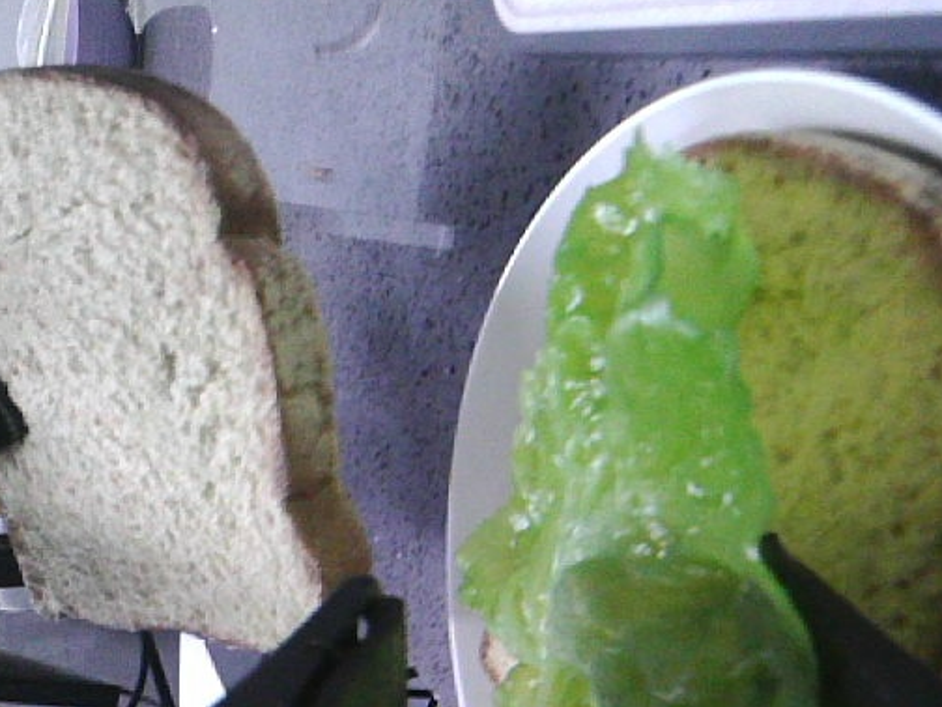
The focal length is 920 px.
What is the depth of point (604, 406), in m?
0.112
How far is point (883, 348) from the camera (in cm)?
13.4
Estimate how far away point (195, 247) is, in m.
0.194
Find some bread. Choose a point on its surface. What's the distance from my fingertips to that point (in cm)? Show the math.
Where the fingertips would meet: pixel (578, 640), depth ≈ 11.7 cm
Bread: pixel (139, 307), depth ≈ 20.4 cm
Forward = object depth - fingertip depth = 20.4 - 11.7 = 8.7 cm
Right of the fingertips ≈ -9.5 cm
Down from the fingertips ≈ -5.0 cm
Distance = √(forward² + right² + down²) = √(8.7² + (-9.5)² + (-5.0)²) = 13.8 cm
